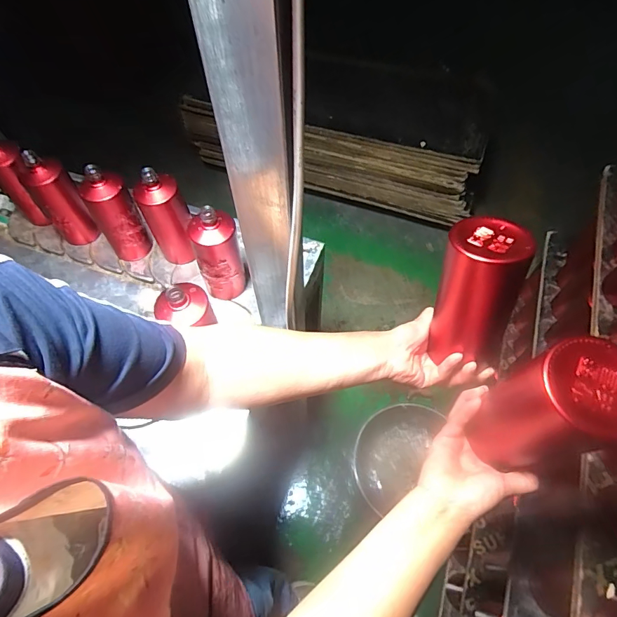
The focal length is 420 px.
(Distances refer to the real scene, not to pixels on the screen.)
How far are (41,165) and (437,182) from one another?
1287mm

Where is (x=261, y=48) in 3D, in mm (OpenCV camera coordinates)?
(-29, -163, 260)

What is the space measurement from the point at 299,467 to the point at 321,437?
12.0 cm

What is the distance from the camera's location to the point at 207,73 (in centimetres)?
29.0

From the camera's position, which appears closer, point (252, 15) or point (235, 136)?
point (252, 15)

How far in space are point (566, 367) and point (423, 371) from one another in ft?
0.653

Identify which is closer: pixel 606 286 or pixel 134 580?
pixel 134 580

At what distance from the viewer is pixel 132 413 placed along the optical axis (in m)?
0.394

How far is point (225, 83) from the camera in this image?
29.1cm

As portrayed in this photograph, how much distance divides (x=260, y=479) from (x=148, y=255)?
81.5 centimetres

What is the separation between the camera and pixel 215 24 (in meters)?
0.256

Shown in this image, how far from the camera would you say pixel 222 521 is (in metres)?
1.313

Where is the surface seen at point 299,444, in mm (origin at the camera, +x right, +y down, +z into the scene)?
(-30, 459, 1404)

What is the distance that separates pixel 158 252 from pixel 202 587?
25.18 inches

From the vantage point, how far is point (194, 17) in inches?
10.07

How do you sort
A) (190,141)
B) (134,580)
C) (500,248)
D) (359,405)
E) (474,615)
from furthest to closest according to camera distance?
(190,141) → (359,405) → (474,615) → (500,248) → (134,580)

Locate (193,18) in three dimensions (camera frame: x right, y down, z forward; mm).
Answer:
(-71, -179, 256)

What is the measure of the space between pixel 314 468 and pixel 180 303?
92.9 centimetres

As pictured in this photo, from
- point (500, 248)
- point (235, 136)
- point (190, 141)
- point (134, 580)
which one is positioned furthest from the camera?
point (190, 141)

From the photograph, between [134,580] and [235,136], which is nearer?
[134,580]

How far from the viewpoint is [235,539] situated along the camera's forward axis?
1260 mm

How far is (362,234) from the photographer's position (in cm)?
189.0

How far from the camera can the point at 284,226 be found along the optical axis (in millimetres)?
406
